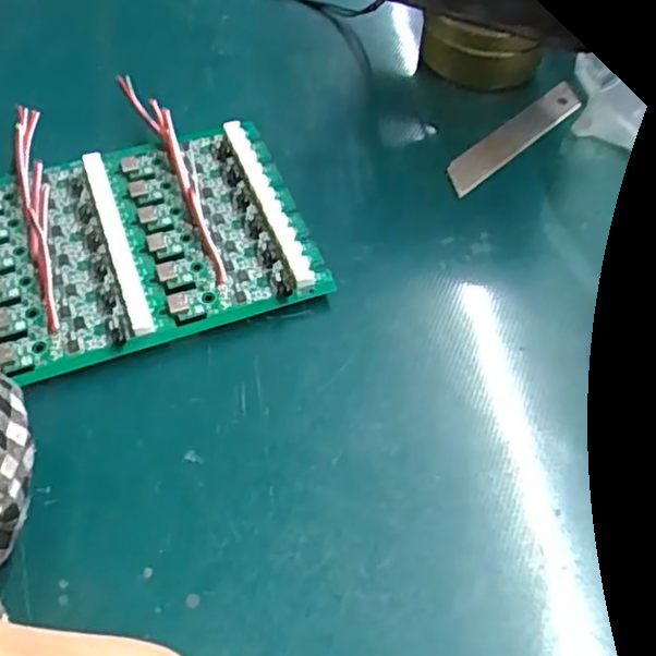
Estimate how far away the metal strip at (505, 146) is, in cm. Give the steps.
Edge pixels: (451, 185), (574, 92)
Actual size ≈ 7.3 cm
Size in pixels = √((574 - 451)² + (185 - 92)²) = 154 px
Focal length ≈ 680 px
Distance = focal length × actual size / size in pixels = 680 × 7.3 / 154 = 32.2 cm
